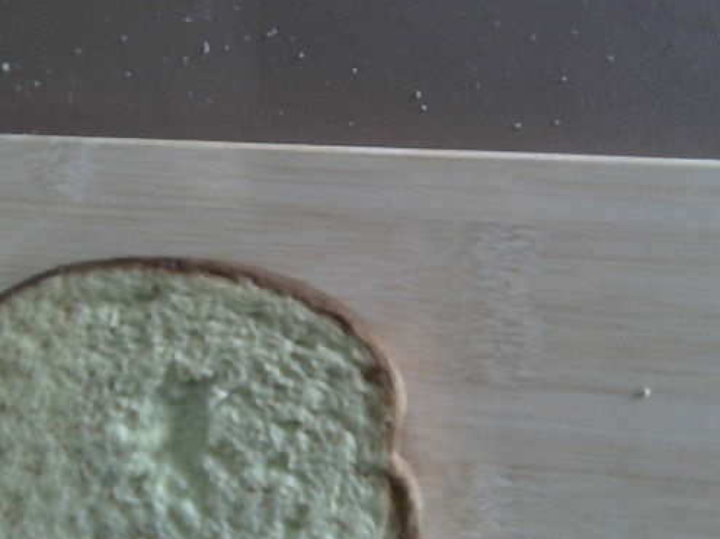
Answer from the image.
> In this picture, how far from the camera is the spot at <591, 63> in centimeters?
17.2
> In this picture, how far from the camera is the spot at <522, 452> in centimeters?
16.1
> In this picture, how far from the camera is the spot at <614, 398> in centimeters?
15.9
